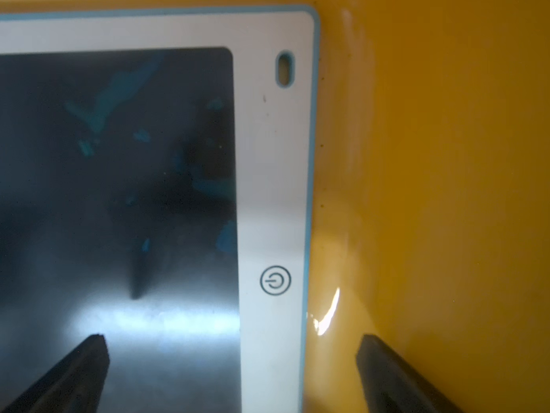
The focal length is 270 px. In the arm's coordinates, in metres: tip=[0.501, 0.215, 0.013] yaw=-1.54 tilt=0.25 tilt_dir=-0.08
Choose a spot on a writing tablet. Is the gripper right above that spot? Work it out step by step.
Writing tablet: pixel (57, 166)
Where the gripper would land: (238, 342)
Gap right in the picture ≈ -0.055 m
Gap up in the picture ≈ 0.061 m
Picture right, in the arm's axes = (cos(yaw), sin(yaw)) = (cos(-1.54), sin(-1.54)) = (0.031, -1.000)
Picture up, in the arm's axes = (-sin(yaw), cos(yaw)) = (1.000, 0.031)
Move = gap right × picture right + gap up × picture up = -0.055 × (0.031, -1.000) + 0.061 × (1.000, 0.031) = (0.059, 0.057) m
Goal = tip + move = (0.501, 0.215) + (0.059, 0.057) = (0.560, 0.272) m
Distance to move = √(0.059² + 0.057²) = 0.082 m
Lined up (within 0.02 m)? 0.082 ≥ 0.02, so no
